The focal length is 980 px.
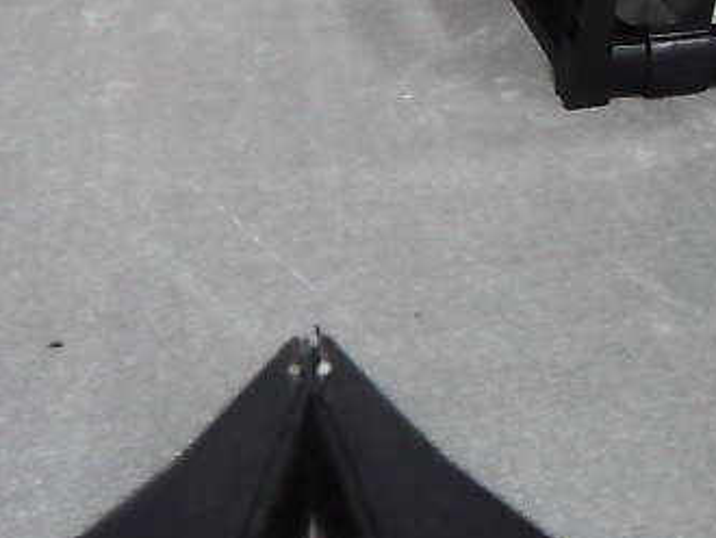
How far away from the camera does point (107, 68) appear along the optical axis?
0.375m

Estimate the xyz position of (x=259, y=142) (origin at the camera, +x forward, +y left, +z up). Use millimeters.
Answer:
(340, 34, 44)

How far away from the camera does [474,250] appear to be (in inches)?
11.75

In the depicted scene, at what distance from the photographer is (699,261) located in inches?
11.63

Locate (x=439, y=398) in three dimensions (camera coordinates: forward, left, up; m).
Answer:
(0.258, -0.021, -0.033)

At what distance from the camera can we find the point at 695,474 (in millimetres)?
242

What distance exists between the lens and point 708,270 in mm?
293

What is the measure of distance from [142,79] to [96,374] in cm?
14.8

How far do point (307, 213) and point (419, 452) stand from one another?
0.706 feet

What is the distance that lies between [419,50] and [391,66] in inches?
0.64

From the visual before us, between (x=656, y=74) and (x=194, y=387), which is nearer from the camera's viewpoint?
(x=194, y=387)

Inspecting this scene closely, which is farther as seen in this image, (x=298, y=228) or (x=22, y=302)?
(x=298, y=228)

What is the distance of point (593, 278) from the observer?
0.290 metres

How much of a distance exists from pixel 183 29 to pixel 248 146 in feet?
0.293

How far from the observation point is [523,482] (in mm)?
240

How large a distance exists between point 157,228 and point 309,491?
0.648 ft

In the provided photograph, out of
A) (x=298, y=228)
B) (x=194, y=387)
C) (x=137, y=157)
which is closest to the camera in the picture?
(x=194, y=387)

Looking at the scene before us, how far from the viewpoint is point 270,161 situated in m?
0.331

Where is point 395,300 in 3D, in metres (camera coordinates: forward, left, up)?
(0.283, -0.011, -0.009)

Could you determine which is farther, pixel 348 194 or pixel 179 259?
pixel 348 194

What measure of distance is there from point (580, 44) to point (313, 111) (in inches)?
3.81

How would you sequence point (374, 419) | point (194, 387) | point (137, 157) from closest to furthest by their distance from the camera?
point (374, 419) → point (194, 387) → point (137, 157)

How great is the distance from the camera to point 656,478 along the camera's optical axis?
24.1cm
